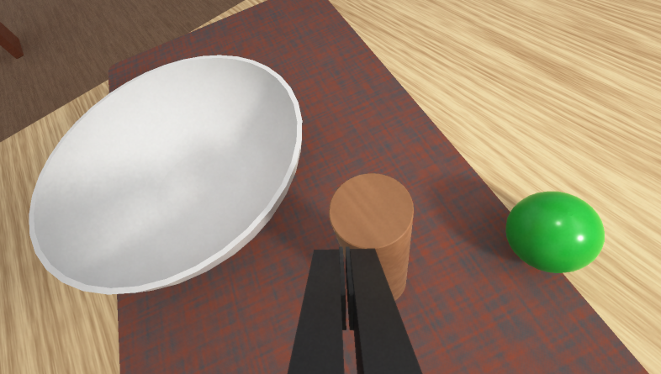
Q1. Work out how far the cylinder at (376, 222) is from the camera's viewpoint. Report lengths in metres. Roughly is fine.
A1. 0.11 metres

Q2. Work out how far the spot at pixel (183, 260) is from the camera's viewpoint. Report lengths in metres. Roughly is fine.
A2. 0.20 metres

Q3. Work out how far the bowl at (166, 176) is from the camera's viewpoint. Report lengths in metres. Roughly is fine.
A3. 0.25 metres

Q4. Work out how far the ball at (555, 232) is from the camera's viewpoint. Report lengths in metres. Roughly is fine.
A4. 0.15 metres

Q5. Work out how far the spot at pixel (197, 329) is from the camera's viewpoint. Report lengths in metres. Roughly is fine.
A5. 0.19 metres

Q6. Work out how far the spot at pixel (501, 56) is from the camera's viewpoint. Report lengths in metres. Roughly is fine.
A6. 0.26 metres

